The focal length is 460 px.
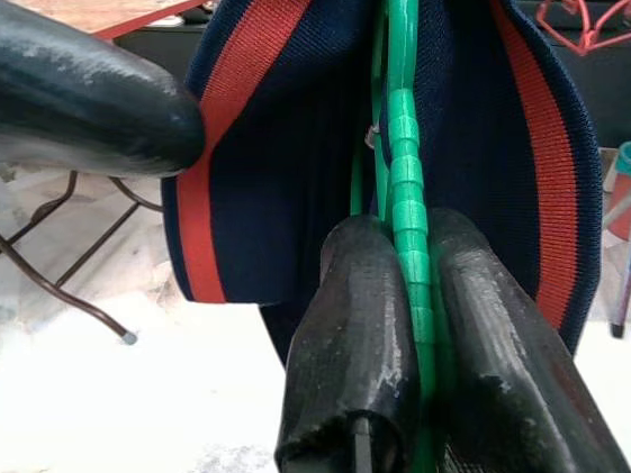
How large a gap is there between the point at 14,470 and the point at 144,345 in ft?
1.108

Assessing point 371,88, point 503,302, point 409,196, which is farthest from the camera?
point 371,88

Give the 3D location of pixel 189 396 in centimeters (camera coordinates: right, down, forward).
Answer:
(-27.3, 34.7, 98.8)

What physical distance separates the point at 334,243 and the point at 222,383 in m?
1.008

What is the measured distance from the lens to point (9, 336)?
115.2 cm

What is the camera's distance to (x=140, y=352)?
1.091 meters

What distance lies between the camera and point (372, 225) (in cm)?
8.3

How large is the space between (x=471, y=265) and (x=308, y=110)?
0.233 feet

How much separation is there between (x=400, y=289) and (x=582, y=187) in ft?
0.169

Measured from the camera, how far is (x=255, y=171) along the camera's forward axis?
0.138m

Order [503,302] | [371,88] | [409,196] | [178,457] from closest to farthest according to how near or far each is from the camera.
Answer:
[503,302] < [409,196] < [371,88] < [178,457]

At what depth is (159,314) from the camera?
1.196 meters

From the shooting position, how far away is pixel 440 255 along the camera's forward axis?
7.3cm

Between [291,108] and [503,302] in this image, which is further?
[291,108]

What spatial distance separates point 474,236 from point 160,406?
103.0 cm

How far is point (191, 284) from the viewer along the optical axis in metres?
0.163

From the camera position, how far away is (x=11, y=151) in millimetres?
94

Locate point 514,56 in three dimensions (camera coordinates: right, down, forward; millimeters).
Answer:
(42, -38, 93)

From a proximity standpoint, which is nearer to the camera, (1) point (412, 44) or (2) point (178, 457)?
(1) point (412, 44)

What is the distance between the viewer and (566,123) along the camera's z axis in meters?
0.089

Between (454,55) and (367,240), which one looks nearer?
(367,240)

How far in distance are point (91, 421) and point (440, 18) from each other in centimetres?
107.3

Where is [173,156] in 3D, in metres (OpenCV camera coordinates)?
(-0.036, -0.020, 0.115)
